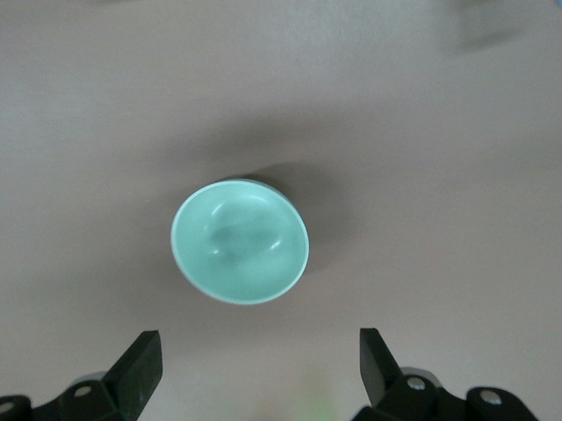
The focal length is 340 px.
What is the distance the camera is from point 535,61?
11.69 inches

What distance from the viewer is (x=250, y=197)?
35.9 centimetres

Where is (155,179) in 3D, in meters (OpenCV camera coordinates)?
(-0.137, -0.035, 0.366)

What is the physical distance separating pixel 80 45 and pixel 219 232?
226mm

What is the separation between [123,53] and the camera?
12.56 inches

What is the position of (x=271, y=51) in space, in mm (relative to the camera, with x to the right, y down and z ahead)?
(-10, -147, 309)

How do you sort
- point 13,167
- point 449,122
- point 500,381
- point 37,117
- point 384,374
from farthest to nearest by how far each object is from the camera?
point 500,381, point 13,167, point 37,117, point 449,122, point 384,374

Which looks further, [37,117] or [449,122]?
[37,117]

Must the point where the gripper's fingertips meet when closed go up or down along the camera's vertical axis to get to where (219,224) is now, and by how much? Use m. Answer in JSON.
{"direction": "up", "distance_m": 0.046}

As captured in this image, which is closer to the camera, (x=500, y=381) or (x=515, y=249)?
(x=515, y=249)

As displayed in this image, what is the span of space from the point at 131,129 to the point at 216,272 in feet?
0.574

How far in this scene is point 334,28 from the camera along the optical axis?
0.299 m

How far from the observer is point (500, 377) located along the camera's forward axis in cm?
43.6

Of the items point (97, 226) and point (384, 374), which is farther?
point (97, 226)

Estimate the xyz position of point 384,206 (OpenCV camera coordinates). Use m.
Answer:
(0.107, -0.006, 0.359)

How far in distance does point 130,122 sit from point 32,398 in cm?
46.2

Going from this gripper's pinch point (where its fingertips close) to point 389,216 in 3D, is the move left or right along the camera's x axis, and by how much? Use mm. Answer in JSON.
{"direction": "right", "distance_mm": 124}

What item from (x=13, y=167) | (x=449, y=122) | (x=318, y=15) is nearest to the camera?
(x=318, y=15)

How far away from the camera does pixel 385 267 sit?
1.269 feet

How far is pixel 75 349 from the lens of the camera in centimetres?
46.8

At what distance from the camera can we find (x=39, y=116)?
34.8 cm

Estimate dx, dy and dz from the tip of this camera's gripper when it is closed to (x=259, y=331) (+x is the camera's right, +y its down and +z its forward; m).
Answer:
(-0.020, 0.093, 0.271)

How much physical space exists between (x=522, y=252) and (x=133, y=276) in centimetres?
44.8

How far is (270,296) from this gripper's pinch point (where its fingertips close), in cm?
19.1

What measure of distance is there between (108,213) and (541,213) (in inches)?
18.44

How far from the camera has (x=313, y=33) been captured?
0.990 feet

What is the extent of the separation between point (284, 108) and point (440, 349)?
1.153 feet
